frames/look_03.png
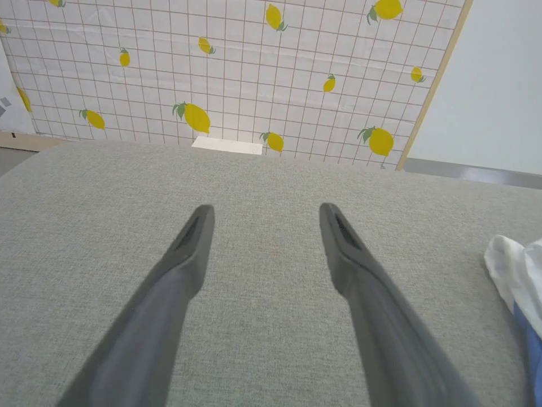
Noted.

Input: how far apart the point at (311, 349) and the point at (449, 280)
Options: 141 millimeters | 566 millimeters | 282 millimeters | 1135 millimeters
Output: 141 millimeters
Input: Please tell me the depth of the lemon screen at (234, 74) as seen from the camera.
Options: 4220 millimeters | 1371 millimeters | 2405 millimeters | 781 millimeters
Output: 781 millimeters
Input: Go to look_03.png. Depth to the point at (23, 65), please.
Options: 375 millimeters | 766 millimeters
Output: 766 millimeters
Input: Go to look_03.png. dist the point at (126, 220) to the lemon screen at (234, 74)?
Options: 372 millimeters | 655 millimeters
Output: 655 millimeters
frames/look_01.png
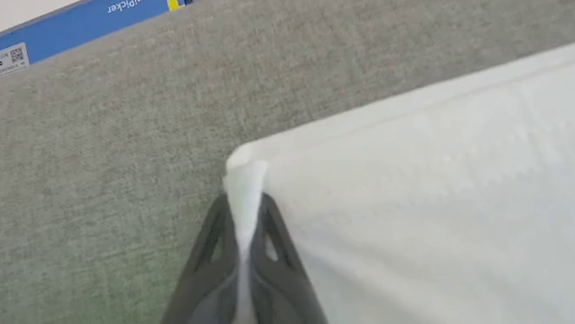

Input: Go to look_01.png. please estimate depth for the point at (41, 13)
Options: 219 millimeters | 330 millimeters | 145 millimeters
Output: 330 millimeters
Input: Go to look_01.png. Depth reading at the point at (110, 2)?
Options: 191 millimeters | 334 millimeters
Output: 334 millimeters
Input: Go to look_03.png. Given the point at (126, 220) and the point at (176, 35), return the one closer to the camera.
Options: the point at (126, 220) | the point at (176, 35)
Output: the point at (126, 220)
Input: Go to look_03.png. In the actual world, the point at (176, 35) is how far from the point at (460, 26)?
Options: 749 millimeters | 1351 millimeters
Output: 749 millimeters
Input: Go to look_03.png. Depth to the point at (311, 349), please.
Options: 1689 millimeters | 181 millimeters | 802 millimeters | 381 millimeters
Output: 181 millimeters
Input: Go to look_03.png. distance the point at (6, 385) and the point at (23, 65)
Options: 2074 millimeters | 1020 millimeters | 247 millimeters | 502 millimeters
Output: 1020 millimeters
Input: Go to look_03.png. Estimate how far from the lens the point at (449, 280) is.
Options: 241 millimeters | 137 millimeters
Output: 241 millimeters
